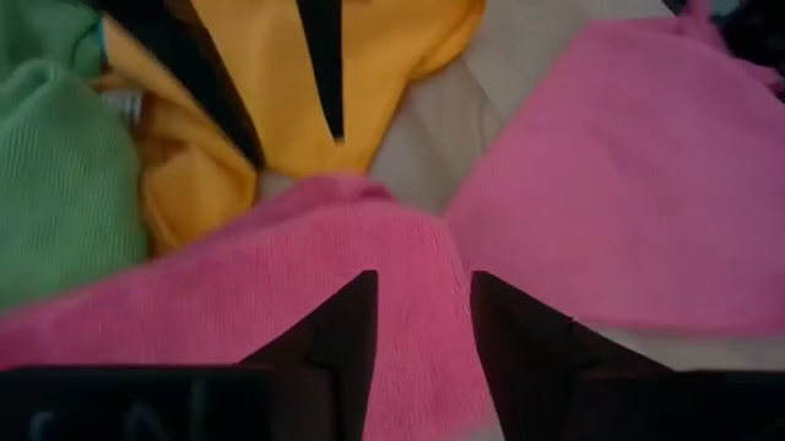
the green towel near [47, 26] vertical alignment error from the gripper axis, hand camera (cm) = up 8.7
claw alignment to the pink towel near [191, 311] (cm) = left 11.2 and down 5.3
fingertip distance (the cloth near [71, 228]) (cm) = 18.4
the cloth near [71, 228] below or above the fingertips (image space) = above
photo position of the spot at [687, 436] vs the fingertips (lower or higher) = lower
